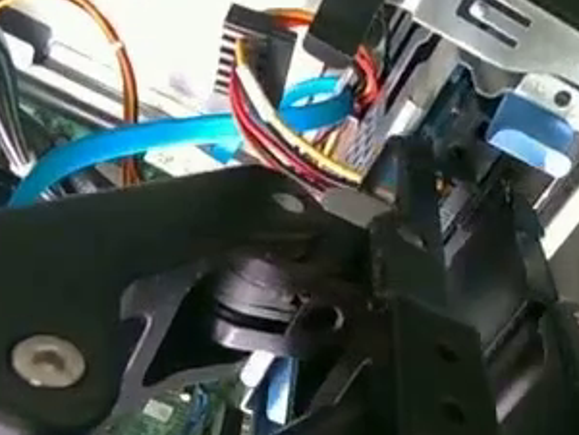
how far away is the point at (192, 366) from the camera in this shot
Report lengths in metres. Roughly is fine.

That's 0.10 metres.

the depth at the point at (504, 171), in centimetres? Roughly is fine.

Looks like 15 centimetres.

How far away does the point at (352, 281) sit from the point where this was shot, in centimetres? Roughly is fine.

Around 11 centimetres.

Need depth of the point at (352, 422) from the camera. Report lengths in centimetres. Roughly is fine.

Around 8 centimetres.

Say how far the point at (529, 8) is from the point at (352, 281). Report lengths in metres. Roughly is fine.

My estimate is 0.05 metres.

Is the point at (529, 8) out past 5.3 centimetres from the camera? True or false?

true

